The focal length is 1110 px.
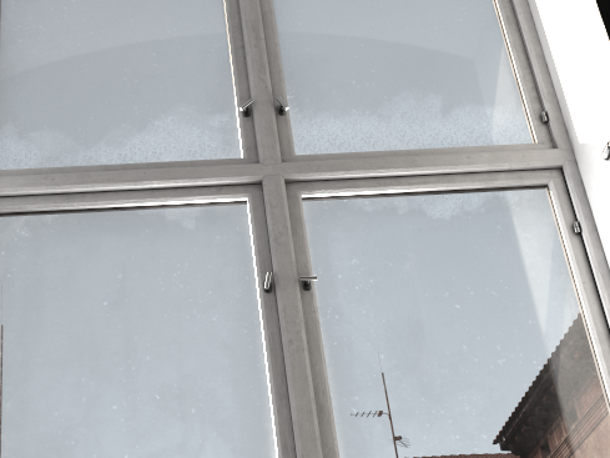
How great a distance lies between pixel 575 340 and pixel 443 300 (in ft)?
1.19

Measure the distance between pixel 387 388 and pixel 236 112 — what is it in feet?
3.25

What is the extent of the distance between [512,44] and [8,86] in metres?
1.59

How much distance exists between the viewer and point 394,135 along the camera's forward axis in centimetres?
341

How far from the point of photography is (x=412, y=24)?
12.0 feet

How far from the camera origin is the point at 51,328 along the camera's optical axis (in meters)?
2.93

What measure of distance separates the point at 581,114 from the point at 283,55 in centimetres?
91

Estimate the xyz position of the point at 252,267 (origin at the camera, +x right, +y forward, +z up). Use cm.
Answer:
(-15, 310, -11)

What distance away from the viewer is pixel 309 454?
2.77 meters

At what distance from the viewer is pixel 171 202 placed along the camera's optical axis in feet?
10.4

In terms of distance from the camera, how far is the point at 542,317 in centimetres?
311

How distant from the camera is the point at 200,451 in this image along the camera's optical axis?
279 cm

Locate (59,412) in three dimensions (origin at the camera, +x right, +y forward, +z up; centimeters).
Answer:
(-64, 281, -48)

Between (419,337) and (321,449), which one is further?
(419,337)

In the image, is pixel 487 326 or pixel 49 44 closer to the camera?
pixel 487 326

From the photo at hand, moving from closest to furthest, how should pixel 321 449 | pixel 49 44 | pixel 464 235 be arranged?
1. pixel 321 449
2. pixel 464 235
3. pixel 49 44

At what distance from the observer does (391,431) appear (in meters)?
2.88

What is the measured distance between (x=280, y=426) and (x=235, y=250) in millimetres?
551

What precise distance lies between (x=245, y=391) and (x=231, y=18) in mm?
1295

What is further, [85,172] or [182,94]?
[182,94]

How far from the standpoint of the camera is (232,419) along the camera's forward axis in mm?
2849

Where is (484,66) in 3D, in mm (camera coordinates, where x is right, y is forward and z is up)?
(558, 3588, 507)

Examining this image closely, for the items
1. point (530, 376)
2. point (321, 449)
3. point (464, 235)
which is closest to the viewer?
point (321, 449)
